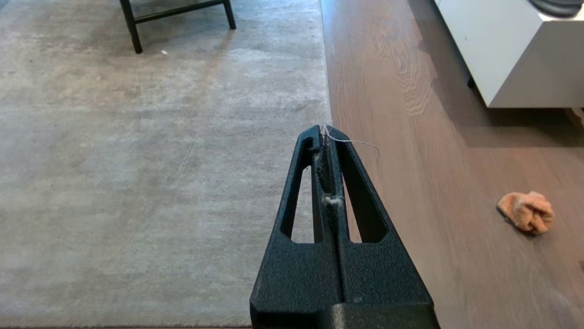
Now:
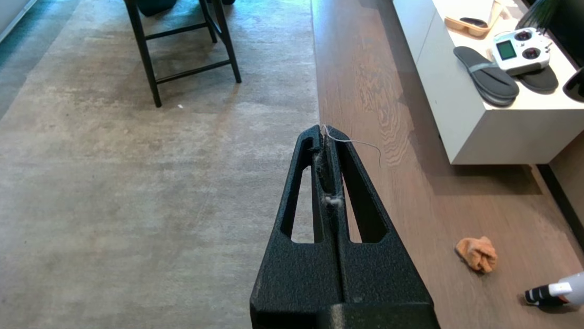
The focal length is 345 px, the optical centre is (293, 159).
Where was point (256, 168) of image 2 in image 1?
[251, 117]
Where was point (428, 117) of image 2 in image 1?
[454, 65]
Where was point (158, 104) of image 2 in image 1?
[138, 50]
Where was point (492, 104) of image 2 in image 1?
[550, 14]
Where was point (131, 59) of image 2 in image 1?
[111, 5]
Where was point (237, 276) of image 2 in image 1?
[226, 238]
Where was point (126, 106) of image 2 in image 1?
[101, 52]
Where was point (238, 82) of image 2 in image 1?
[232, 28]
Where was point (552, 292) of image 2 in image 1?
out of view
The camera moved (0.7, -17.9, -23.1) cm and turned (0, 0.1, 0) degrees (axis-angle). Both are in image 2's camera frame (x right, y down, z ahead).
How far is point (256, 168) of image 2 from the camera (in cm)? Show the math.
In image 1: (251, 117)
Lens distortion: small
With the camera's turn undone = (251, 117) rotated by (0, -0.1, 0) degrees = (250, 117)
Parallax in y = 117 − 168 = -51 px
Pixels from centre = 117 − 159 = -42 px
Depth = (focal length × move down − pixels from centre × move ahead) / parallax = (345 × (-17.9) − (-42) × (-23.1)) / (-51) = (-6175.5 − 970.2) / (-51) = -7145.7 / (-51) = 140.1 cm
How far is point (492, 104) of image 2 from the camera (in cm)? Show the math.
In image 1: (550, 14)
Lens distortion: small
With the camera's turn undone = (550, 14) rotated by (0, -0.1, 0) degrees = (549, 14)
Parallax in y = 14 − 104 = -90 px
Pixels from centre = 14 − 159 = -145 px
Depth = (focal length × move down − pixels from centre × move ahead) / parallax = (345 × (-17.9) − (-145) × (-23.1)) / (-90) = (-6175.5 − 3349.5) / (-90) = -9525 / (-90) = 105.8 cm
